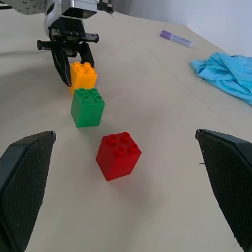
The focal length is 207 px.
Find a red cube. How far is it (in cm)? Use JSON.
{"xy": [118, 154], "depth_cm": 19.9}
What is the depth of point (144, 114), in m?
0.326
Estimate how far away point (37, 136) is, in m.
0.088
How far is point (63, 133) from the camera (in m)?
0.252
